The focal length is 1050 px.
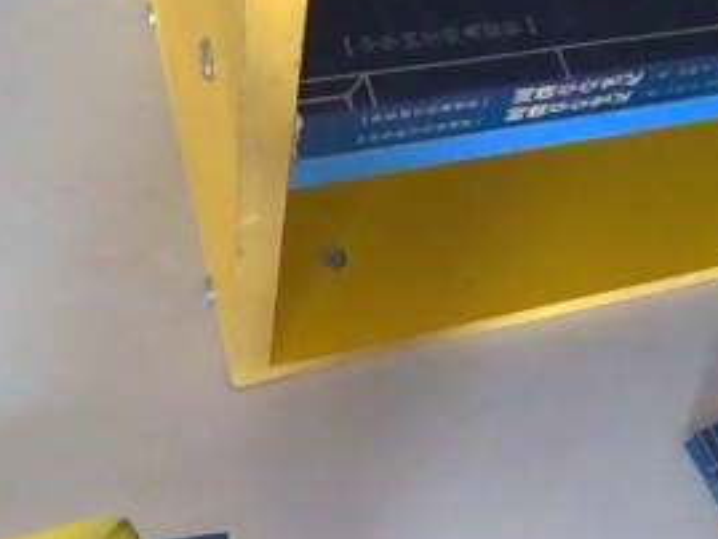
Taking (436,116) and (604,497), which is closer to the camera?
(436,116)

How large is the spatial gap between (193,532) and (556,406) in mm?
132

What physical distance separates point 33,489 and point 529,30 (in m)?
0.218

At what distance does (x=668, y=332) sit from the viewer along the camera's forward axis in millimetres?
401

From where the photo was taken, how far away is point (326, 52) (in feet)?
0.775

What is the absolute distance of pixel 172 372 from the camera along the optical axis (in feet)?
1.233

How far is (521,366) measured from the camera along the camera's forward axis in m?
0.389

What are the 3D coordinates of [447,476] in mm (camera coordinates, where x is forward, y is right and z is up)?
(368, 31, -71)

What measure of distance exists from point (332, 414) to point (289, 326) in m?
0.034

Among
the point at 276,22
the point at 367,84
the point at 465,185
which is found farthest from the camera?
the point at 465,185

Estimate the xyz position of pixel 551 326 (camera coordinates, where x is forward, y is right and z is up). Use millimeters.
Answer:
(397, 73, -22)

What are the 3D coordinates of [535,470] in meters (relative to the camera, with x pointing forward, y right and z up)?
(0.372, 0.062, -0.071)

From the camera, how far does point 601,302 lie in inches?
15.79

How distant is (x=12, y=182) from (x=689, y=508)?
27.3cm

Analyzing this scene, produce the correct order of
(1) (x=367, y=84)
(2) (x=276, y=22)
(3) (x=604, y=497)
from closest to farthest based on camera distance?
(2) (x=276, y=22) → (1) (x=367, y=84) → (3) (x=604, y=497)

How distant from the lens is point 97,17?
0.439 m

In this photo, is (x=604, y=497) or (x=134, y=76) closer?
(x=604, y=497)

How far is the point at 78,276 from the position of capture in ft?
1.273

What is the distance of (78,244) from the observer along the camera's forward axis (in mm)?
394

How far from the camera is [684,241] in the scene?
16.18 inches

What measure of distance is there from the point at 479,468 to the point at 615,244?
0.105 meters

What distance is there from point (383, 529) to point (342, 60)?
0.592 ft
